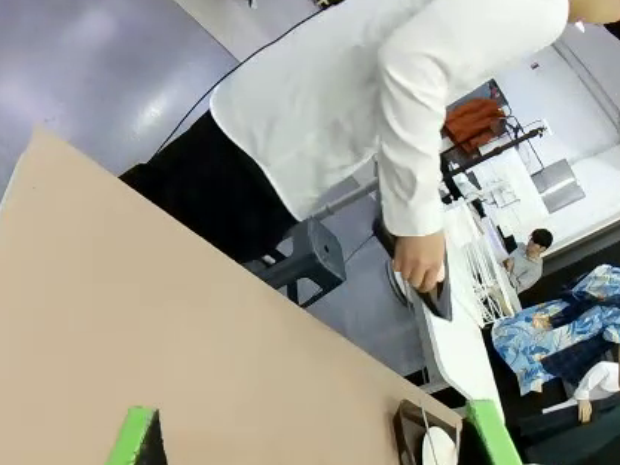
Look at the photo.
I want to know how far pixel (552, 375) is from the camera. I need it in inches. 78.9
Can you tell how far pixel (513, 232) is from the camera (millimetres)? 4304
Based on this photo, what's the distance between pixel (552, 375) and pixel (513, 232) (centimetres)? 247.6
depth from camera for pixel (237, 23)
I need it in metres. 3.489
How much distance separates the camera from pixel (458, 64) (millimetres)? 704
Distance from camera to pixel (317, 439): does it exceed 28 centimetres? Yes
